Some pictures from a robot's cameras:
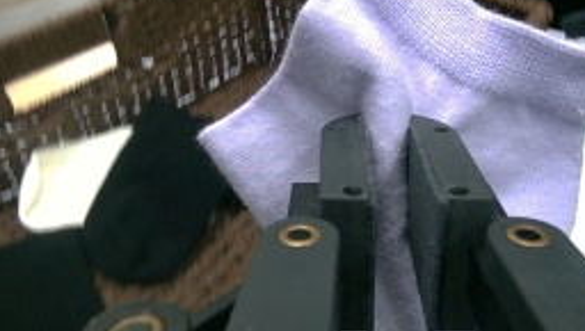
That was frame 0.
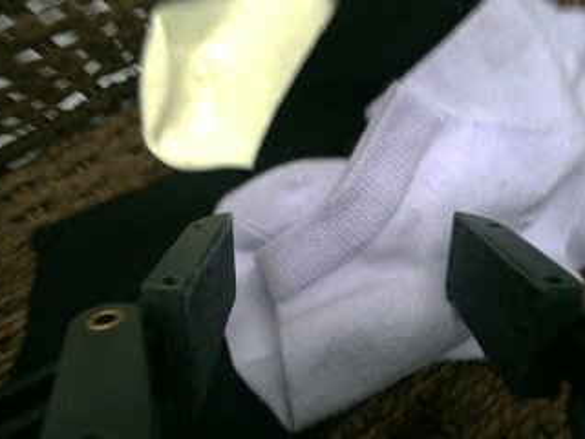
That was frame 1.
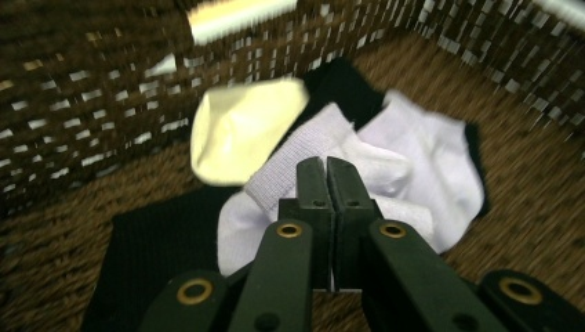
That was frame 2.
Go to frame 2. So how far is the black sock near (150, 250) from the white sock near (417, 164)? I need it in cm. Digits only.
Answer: 15.2
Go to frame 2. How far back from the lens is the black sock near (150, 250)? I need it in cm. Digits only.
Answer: 16.1
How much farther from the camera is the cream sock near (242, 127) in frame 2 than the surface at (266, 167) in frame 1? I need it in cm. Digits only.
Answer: 6.4
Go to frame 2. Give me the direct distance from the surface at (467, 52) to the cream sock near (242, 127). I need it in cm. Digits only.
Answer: 21.7
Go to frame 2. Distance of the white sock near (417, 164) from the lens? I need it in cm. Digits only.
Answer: 16.5
